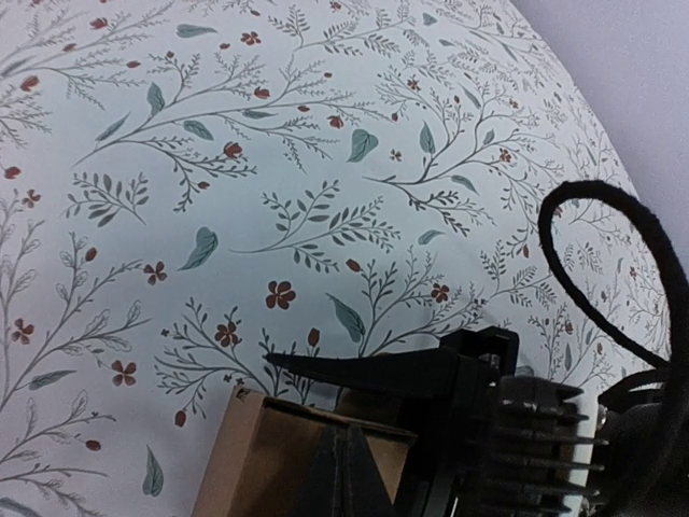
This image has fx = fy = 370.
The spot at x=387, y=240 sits 23 cm from the camera.
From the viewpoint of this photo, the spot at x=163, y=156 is 20 cm away.
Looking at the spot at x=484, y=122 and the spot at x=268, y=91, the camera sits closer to the spot at x=268, y=91.
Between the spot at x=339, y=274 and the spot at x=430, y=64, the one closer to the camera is the spot at x=339, y=274.
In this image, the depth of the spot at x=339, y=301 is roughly 21 cm.
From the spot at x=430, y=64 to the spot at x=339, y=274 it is 24 cm.
